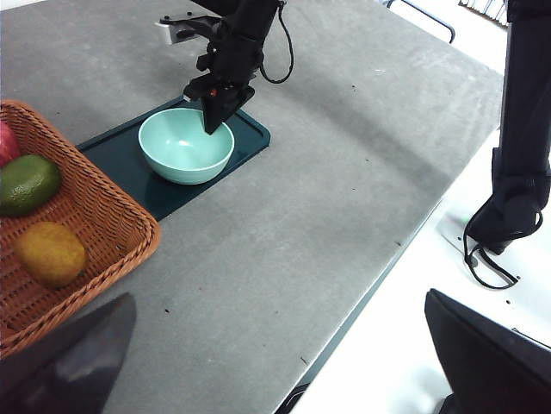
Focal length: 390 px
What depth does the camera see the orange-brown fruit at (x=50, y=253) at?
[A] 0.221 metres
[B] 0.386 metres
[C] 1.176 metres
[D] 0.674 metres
[B]
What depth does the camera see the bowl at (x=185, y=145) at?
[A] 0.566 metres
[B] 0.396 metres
[A]
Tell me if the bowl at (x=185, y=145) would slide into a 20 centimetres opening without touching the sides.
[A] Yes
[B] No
[A]
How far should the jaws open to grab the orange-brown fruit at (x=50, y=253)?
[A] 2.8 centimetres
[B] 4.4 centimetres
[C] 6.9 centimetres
[C]
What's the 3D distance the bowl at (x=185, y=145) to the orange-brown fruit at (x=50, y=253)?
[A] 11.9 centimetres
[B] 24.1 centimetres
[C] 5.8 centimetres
[B]
